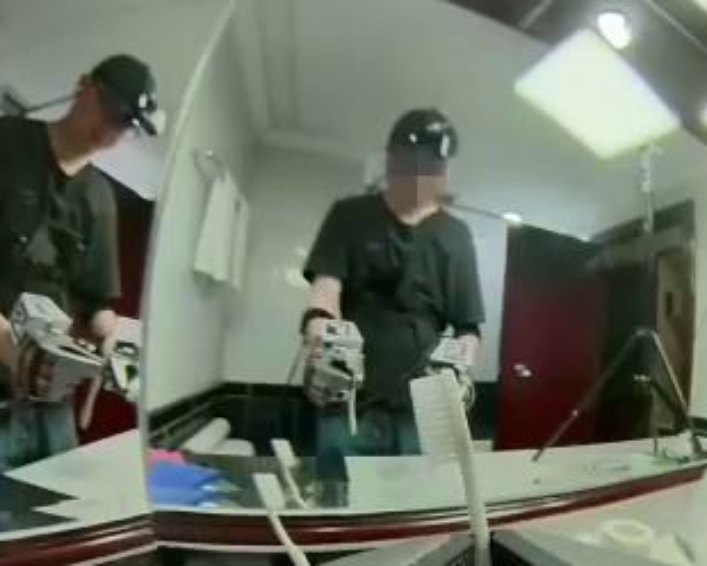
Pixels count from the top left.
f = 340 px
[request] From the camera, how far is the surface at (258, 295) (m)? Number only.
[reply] 1.79
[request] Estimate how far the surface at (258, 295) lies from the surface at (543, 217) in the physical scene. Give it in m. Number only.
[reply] 1.77
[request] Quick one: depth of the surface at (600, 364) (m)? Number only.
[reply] 1.77
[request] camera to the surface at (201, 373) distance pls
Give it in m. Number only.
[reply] 1.34
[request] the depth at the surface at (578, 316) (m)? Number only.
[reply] 1.83
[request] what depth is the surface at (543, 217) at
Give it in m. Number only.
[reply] 2.04
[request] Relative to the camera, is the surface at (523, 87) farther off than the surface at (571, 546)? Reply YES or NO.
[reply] YES
